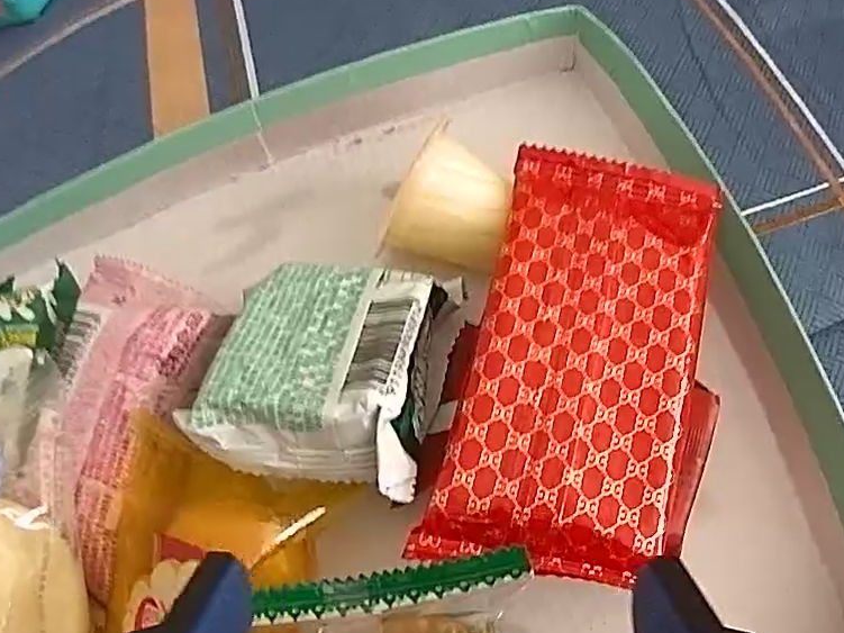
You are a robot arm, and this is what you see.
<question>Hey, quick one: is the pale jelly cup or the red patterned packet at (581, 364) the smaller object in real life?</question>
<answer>The pale jelly cup.</answer>
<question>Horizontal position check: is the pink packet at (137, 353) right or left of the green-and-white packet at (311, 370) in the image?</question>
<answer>Left.</answer>
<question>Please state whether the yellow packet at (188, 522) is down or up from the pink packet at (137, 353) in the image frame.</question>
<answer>Down.</answer>
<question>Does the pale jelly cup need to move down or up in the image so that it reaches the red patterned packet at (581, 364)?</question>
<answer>Down.</answer>
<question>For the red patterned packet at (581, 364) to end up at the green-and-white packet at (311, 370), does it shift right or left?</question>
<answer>Left.</answer>
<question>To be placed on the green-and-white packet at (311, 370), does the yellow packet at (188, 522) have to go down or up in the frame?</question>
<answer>Up.</answer>
